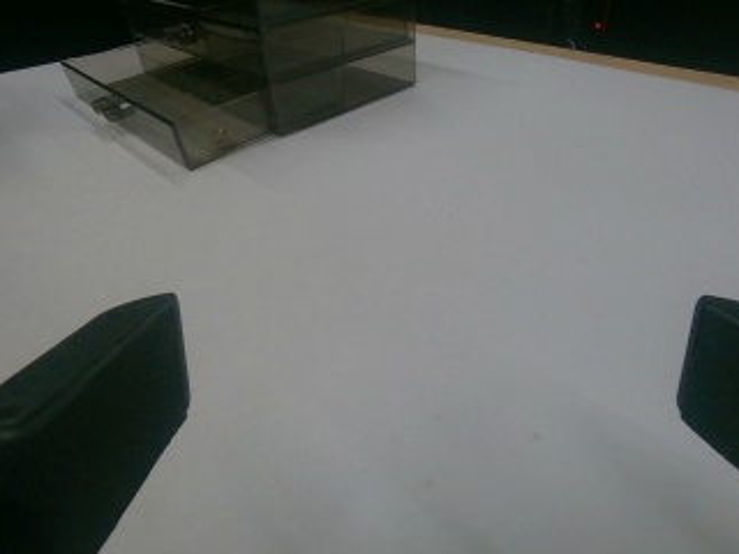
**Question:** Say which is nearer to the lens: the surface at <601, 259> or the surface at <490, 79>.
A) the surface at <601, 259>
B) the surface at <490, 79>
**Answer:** A)

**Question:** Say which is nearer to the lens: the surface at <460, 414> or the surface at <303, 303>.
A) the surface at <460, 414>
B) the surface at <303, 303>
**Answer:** A)

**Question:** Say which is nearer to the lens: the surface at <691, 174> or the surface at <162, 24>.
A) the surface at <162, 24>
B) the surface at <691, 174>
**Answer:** B)

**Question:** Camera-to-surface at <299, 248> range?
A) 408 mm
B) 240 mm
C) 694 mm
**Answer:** B)

